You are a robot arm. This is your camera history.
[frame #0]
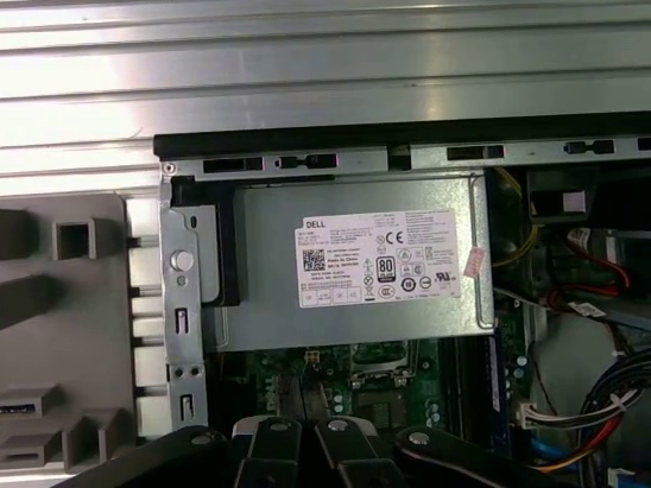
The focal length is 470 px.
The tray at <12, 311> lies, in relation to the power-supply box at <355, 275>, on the left side of it in the image.
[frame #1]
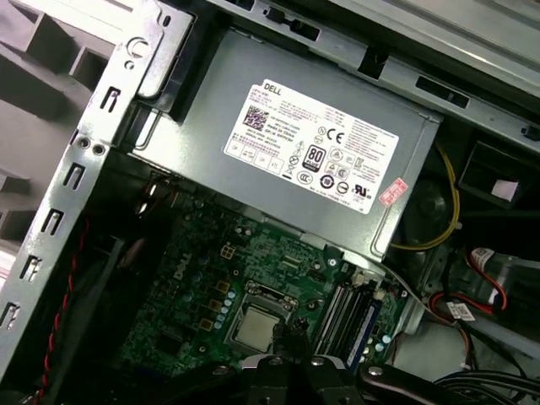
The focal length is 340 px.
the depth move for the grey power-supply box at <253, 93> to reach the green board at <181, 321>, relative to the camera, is farther
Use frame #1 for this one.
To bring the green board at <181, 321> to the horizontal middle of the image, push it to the right.
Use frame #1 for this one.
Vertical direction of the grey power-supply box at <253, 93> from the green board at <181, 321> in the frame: up
